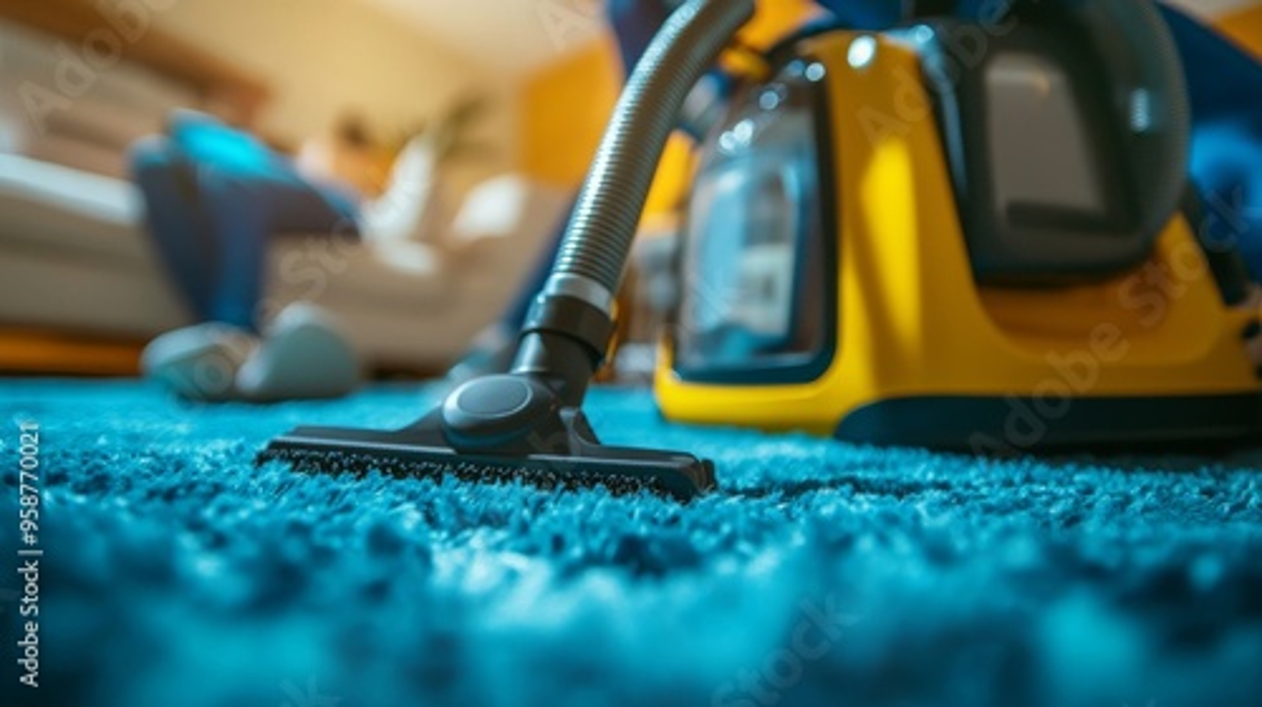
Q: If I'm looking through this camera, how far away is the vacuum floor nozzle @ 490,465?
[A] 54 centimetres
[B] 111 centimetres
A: A
